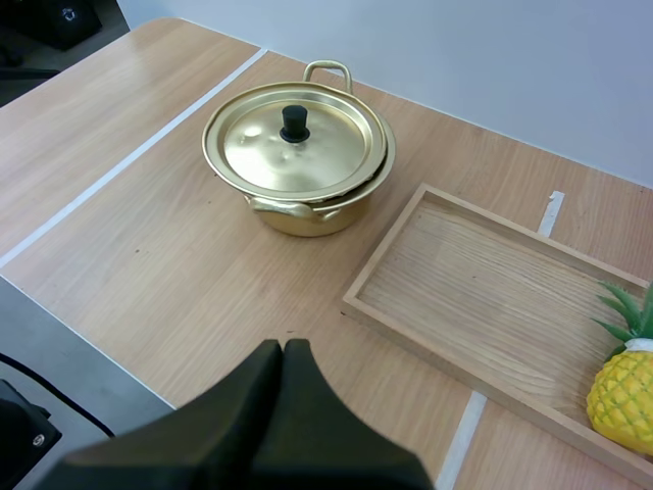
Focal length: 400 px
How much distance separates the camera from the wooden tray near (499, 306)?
34.9 cm, roughly.
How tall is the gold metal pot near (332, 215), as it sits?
I'd say 8.7 cm.
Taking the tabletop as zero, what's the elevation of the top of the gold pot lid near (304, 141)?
It reaches 10.2 cm.
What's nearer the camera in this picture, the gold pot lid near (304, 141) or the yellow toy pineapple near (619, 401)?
The nearer one is the yellow toy pineapple.
